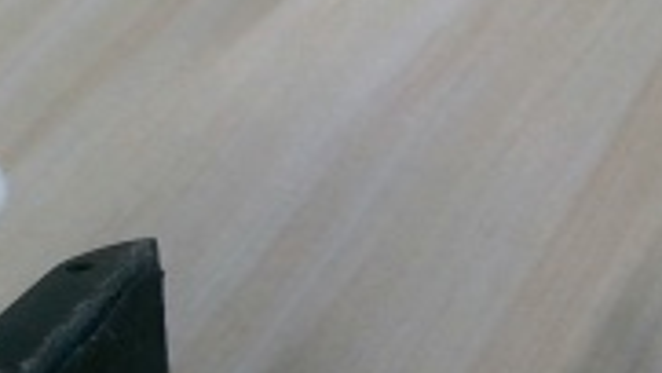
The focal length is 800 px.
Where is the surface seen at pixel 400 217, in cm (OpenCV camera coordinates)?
(1.2, 0.5, 13.6)

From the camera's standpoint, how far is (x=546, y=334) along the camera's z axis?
126 mm

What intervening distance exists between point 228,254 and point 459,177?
0.138 ft

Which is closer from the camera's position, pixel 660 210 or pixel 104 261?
pixel 104 261

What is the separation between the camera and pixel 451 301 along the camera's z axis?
0.13 m

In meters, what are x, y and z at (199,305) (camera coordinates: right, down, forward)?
(-0.021, 0.019, 0.130)

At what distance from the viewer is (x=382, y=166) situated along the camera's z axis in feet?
0.46

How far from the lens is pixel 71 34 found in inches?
6.14

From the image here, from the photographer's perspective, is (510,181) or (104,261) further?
(510,181)

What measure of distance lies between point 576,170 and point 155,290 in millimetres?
82

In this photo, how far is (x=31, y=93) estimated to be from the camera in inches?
5.90

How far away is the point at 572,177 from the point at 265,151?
55 millimetres

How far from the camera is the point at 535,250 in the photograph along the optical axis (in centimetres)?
13.3

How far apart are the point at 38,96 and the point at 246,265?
51mm

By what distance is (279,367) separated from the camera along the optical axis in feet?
0.41

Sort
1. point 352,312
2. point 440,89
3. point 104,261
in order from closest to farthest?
point 104,261
point 352,312
point 440,89

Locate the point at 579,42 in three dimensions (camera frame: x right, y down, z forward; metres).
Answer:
(0.049, -0.028, 0.153)

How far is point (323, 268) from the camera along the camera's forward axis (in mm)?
132

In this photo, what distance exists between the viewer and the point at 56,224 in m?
0.14

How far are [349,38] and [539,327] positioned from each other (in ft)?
0.22

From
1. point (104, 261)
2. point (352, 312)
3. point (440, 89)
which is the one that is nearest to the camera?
point (104, 261)

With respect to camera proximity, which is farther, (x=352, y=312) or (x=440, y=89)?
(x=440, y=89)

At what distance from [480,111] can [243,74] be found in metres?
0.04
